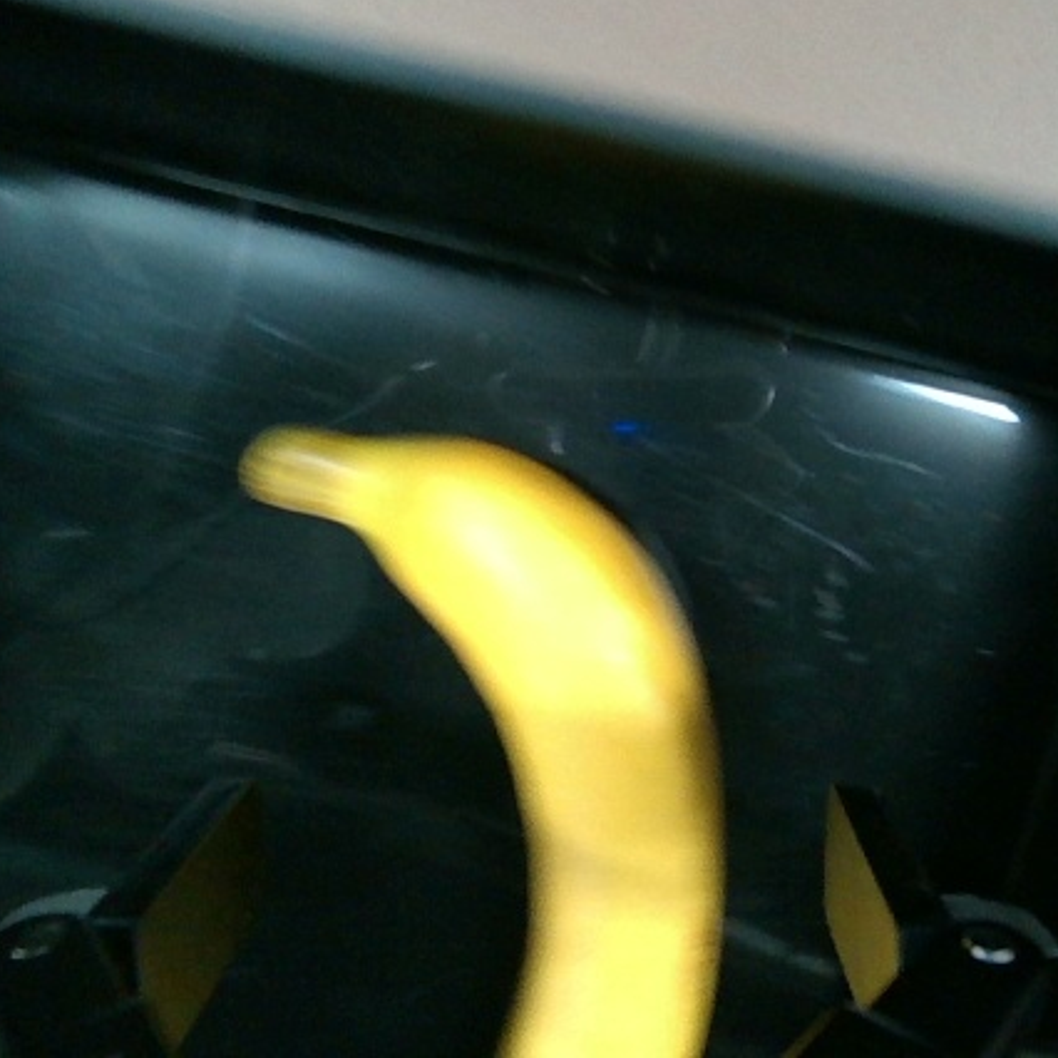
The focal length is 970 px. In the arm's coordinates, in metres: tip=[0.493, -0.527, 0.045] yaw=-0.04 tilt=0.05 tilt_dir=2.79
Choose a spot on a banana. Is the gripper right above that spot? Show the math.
Banana: at (572, 711)
Spot straight below the gripper: (550, 810)
Offset right in the image ≈ 0.004 m
Offset up in the image ≈ 0.019 m
Image right, in the arm's axes = (cos(yaw), sin(yaw)) = (cos(-0.04), sin(-0.04)) = (0.999, -0.040)
Image up, in the arm's axes = (-sin(yaw), cos(yaw)) = (0.040, 0.999)
Move = offset right × image right + offset up × image up = 0.004 × (0.999, -0.040) + 0.019 × (0.040, 0.999) = (0.005, 0.019) m
New position = tip + move = (0.493, -0.527) + (0.005, 0.019) = (0.498, -0.508) m
Distance to move = √(0.005² + 0.019²) = 0.01965 m
Lined up (within 0.02 m)? 0.01965 < 0.02, so yes
